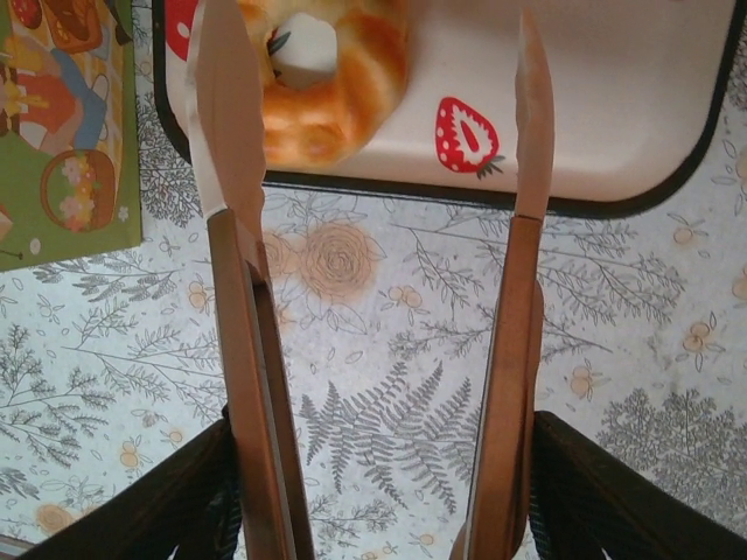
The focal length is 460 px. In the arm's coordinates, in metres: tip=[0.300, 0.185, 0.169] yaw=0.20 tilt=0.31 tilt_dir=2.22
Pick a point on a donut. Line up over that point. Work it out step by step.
Donut: pixel (318, 125)
Where the gripper would land: (422, 287)
Error right in the image ≈ -0.046 m
Error up in the image ≈ 0.083 m
Image right, in the arm's axes = (cos(yaw), sin(yaw)) = (cos(0.20), sin(0.20)) = (0.980, 0.199)
Image up, in the arm's axes = (-sin(yaw), cos(yaw)) = (-0.199, 0.980)
Move = error right · image right + error up · image up = -0.046 · (0.980, 0.199) + 0.083 · (-0.199, 0.980) = (-0.062, 0.072) m
Target = tip + move = (0.300, 0.185) + (-0.062, 0.072) = (0.238, 0.257) m
Distance to move = √((-0.062)² + 0.072²) = 0.095 m
Lined up already (within 0.02 m)? 0.095 ≥ 0.02, so no
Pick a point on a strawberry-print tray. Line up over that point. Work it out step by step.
Strawberry-print tray: pixel (639, 67)
Where the gripper would land: (422, 287)
Error right in the image ≈ 0.101 m
Error up in the image ≈ 0.106 m
Image right, in the arm's axes = (cos(yaw), sin(yaw)) = (cos(0.20), sin(0.20)) = (0.980, 0.199)
Image up, in the arm's axes = (-sin(yaw), cos(yaw)) = (-0.199, 0.980)
Move = error right · image right + error up · image up = 0.101 · (0.980, 0.199) + 0.106 · (-0.199, 0.980) = (0.078, 0.124) m
Target = tip + move = (0.300, 0.185) + (0.078, 0.124) = (0.378, 0.309) m
Distance to move = √(0.078² + 0.124²) = 0.146 m
Lined up already (within 0.02 m)? 0.146 ≥ 0.02, so no
